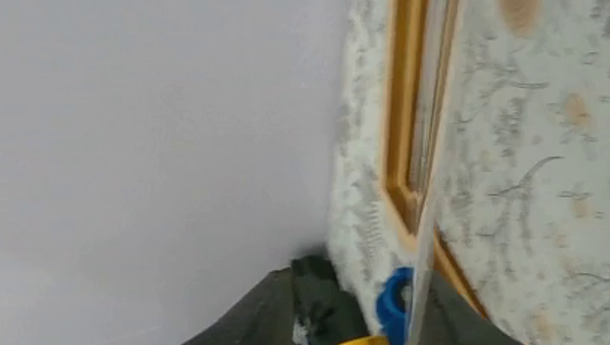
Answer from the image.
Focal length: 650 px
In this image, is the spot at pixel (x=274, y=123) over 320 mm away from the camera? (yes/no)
Yes.
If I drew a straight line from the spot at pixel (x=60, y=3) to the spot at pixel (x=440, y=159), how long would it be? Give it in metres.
0.317
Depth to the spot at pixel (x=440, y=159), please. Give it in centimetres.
41.6
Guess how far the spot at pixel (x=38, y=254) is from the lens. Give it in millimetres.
732
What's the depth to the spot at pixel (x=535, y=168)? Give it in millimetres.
300
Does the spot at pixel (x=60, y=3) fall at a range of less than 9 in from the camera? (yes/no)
No.
